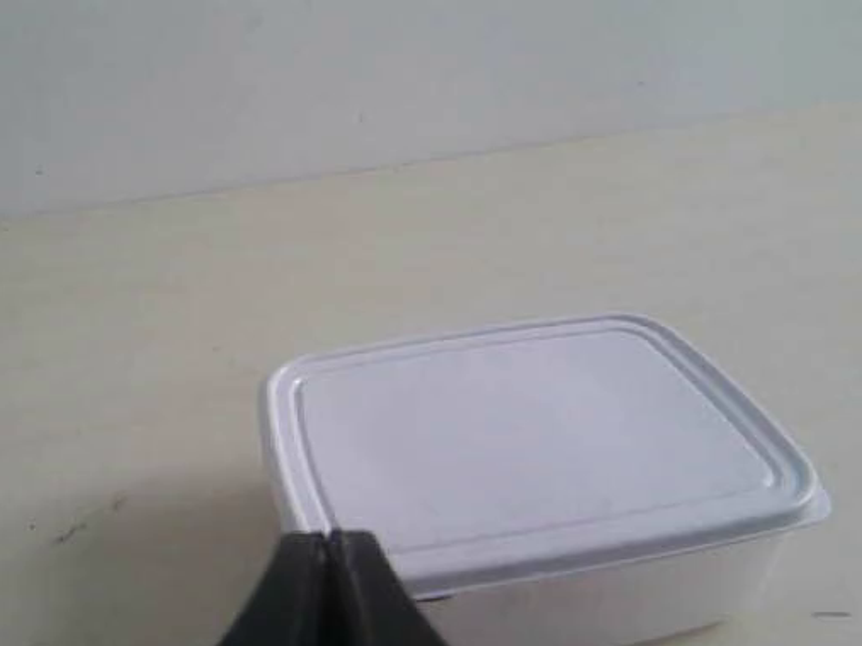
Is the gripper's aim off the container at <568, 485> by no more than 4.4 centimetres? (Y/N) N.
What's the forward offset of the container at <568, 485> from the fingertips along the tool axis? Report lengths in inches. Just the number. 6.2
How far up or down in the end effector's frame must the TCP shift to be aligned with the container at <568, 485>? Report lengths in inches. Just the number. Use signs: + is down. 2.6
